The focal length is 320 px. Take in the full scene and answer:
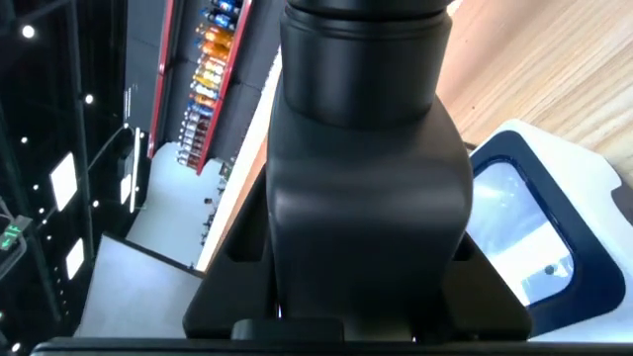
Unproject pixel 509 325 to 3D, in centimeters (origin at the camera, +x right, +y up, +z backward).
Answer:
(4.0, -3.0, -6.8)

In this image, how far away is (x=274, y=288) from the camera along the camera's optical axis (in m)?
0.079

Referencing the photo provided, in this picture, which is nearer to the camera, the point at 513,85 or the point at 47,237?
the point at 513,85

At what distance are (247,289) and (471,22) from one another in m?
0.381

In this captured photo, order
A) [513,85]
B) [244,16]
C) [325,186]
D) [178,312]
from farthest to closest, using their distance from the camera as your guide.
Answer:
[244,16], [178,312], [513,85], [325,186]

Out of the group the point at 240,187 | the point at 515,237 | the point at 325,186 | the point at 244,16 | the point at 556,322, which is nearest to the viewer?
the point at 325,186

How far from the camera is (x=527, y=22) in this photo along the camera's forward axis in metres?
0.274

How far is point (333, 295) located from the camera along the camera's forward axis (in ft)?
0.235

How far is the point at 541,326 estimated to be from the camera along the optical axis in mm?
128

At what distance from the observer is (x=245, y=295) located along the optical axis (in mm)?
72

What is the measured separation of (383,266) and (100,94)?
4987 mm

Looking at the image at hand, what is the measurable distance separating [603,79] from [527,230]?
134 millimetres

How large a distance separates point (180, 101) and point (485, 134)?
2.221m

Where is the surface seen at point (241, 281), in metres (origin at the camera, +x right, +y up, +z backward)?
(-0.017, -0.024, -0.075)

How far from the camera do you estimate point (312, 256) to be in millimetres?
63

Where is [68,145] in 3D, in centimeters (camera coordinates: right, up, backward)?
(-297.1, 40.3, -392.0)

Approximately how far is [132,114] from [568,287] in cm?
268.4

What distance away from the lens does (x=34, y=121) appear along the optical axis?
3.375 metres

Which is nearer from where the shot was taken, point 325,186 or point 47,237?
point 325,186

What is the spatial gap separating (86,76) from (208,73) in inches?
111.10

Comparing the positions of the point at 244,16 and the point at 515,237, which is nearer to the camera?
the point at 515,237

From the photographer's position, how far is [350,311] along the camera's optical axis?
0.076 m

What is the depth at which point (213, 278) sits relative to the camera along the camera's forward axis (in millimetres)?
76
